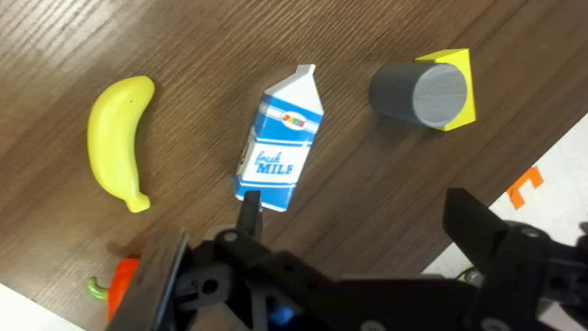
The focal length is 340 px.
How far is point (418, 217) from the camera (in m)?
0.340
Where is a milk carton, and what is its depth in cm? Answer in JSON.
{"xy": [281, 147], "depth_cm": 23.2}
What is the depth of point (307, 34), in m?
0.262
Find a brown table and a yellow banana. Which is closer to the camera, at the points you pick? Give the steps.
Brown table: at (349, 239), depth: about 32.7 cm
Yellow banana: at (114, 142), depth: about 22.6 cm
Depths: 22.6 < 32.7
Closer to the camera: yellow banana
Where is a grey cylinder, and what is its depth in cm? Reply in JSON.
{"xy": [417, 94], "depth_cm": 22.5}
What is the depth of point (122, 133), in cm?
22.8
